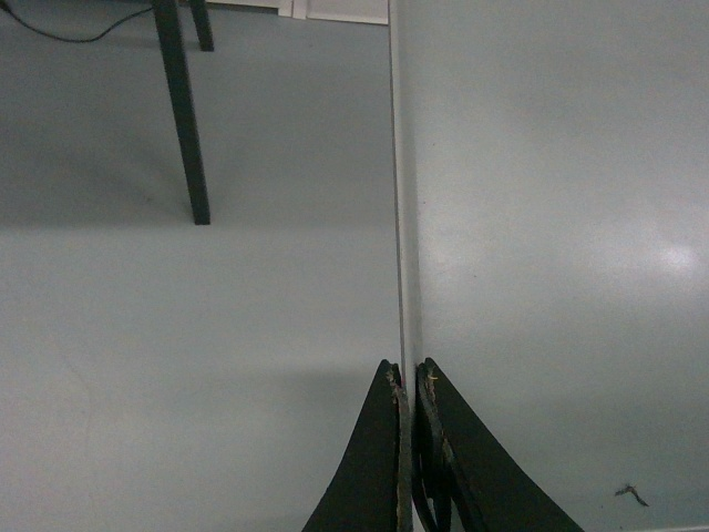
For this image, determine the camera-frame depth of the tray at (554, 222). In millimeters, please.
120 mm
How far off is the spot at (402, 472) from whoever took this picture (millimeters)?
77 mm
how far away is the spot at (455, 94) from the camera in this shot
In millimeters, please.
126 mm
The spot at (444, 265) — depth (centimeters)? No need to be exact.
12 cm
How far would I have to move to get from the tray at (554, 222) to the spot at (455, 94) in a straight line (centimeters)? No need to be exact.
5 cm
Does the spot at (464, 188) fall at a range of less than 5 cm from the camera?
no
